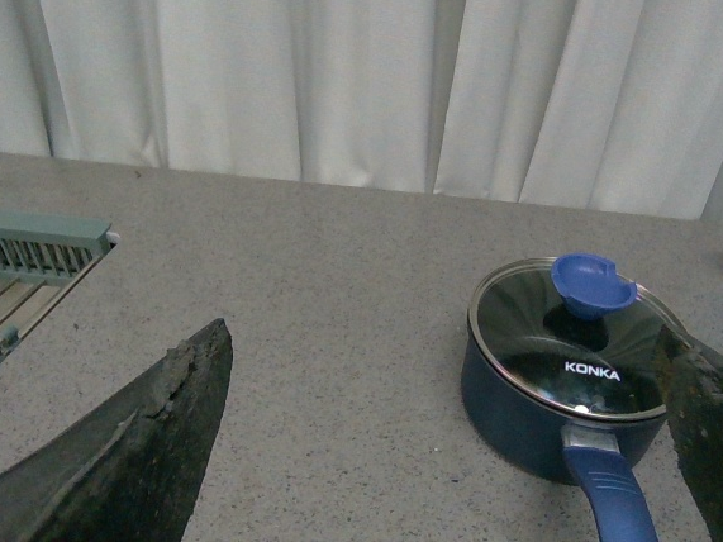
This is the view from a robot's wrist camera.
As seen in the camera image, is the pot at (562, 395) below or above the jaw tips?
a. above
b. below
b
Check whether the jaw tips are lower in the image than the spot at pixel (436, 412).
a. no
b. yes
a
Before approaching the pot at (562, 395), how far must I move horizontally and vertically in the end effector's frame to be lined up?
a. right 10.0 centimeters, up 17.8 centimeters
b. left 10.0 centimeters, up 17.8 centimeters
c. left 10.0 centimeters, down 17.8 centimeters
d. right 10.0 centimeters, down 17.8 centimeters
d
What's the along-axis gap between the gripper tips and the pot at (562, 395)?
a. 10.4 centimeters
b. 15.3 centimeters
b
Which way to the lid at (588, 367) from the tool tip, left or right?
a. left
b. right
b
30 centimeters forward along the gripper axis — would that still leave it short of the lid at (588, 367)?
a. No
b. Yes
a
